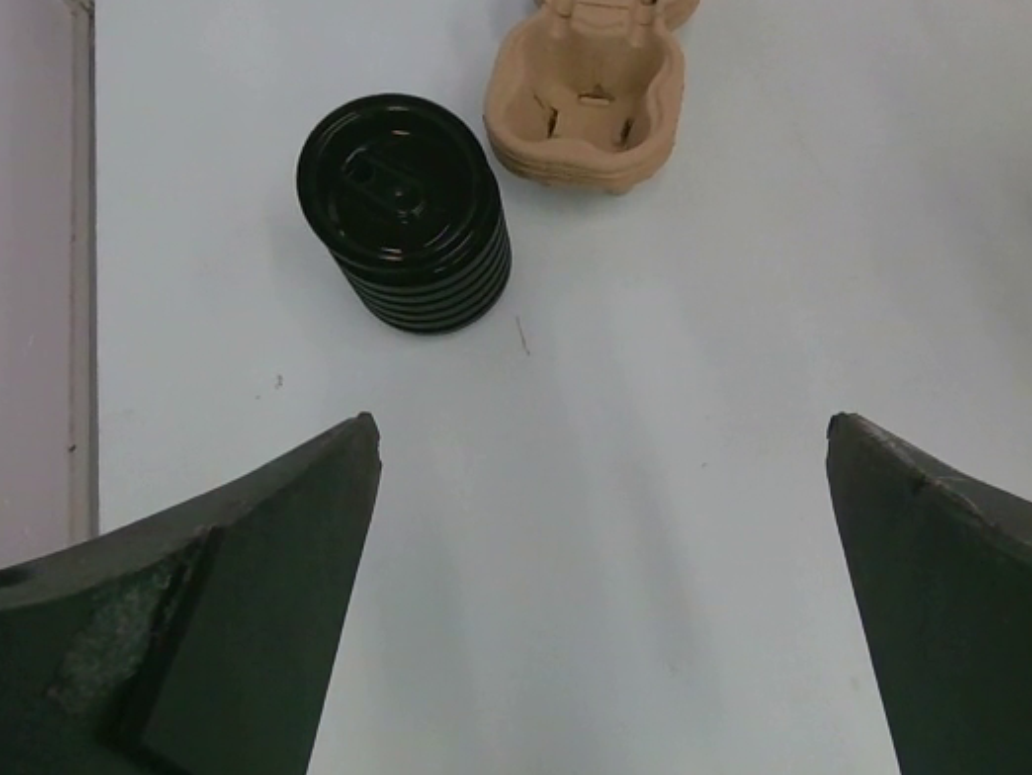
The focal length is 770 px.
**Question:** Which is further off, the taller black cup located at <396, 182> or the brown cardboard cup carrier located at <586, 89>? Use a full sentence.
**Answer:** Of the taller black cup located at <396, 182> and the brown cardboard cup carrier located at <586, 89>, the one sitting further away is the brown cardboard cup carrier.

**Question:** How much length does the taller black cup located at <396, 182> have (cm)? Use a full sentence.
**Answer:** The longest side of the taller black cup located at <396, 182> is approximately 12.6 centimetres.

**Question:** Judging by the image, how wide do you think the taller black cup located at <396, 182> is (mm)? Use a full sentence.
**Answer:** The physical width of the taller black cup located at <396, 182> comes out to 86 millimetres.

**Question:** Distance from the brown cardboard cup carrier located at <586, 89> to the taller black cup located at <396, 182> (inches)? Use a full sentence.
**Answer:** The taller black cup located at <396, 182> and the brown cardboard cup carrier located at <586, 89> are 5.7 inches apart.

